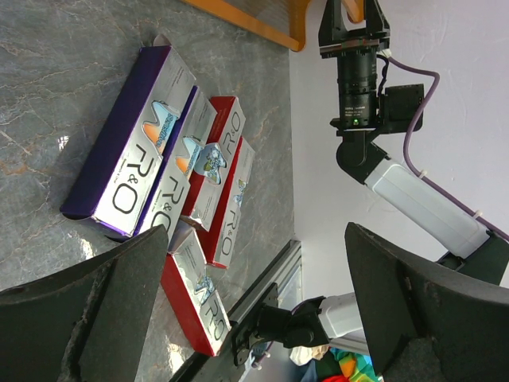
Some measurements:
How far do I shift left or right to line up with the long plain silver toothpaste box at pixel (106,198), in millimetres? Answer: I'd say 122 millimetres left.
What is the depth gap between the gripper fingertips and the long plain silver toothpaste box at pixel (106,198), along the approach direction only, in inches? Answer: 3.0 inches or so.
